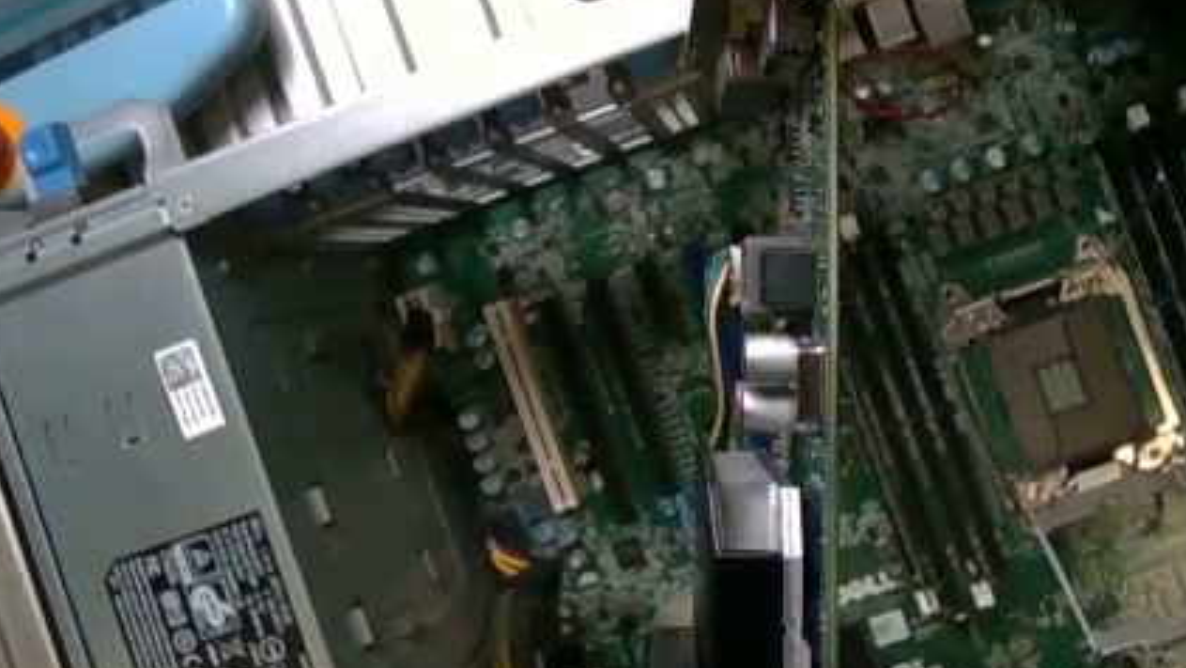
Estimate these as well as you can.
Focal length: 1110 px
**the square metal cpu socket at pixel (1055,367), width**
Looks like 0.046 m.

**Along the viewing direction, how far away is the square metal cpu socket at pixel (1055,367)?**
0.427 m.

**Need depth of the large green motherboard at pixel (1111,551) from the camera.**
Maybe 0.424 m.

